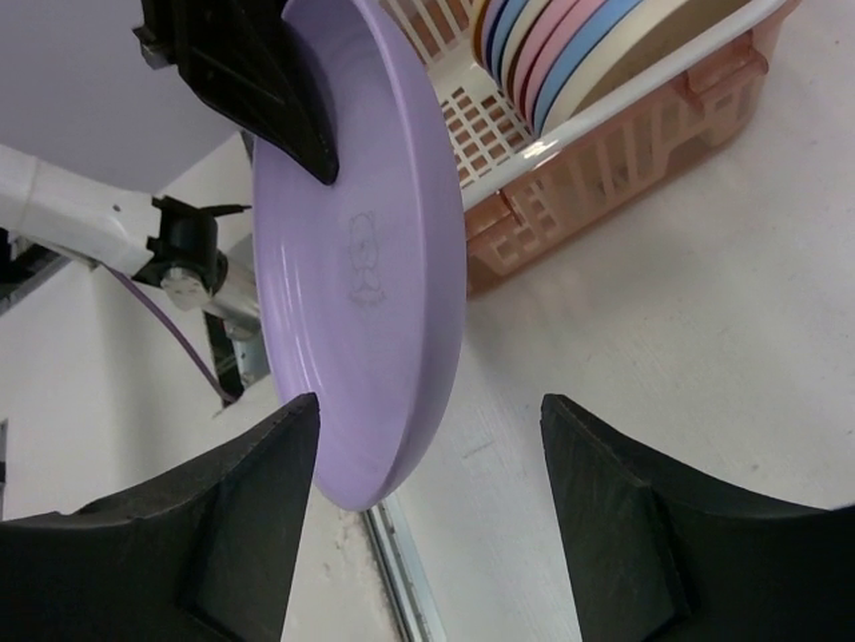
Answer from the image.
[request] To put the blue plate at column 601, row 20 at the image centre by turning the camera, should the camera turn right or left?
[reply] right
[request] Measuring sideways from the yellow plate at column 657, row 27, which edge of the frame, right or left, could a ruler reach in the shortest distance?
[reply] right
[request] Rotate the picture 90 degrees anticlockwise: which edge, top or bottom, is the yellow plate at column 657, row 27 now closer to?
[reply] top
